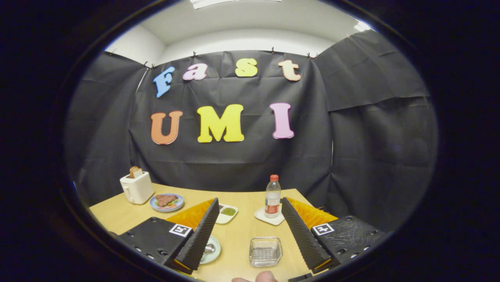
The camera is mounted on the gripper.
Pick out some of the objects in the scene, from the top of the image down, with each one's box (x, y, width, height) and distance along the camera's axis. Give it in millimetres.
1. colorful foam letter: [235, 58, 23, 19], 887 mm
2. colorful foam letter: [278, 60, 23, 21], 927 mm
3. colorful foam letter: [183, 63, 25, 17], 821 mm
4. colorful foam letter: [153, 66, 22, 32], 761 mm
5. colorful foam letter: [270, 103, 24, 36], 949 mm
6. colorful foam letter: [197, 104, 47, 39], 905 mm
7. colorful foam letter: [151, 111, 32, 34], 784 mm
8. plastic bottle: [264, 175, 17, 43], 440 mm
9. steak: [156, 195, 22, 12], 446 mm
10. white square plate: [216, 204, 22, 20], 421 mm
11. white square plate: [254, 205, 31, 21], 480 mm

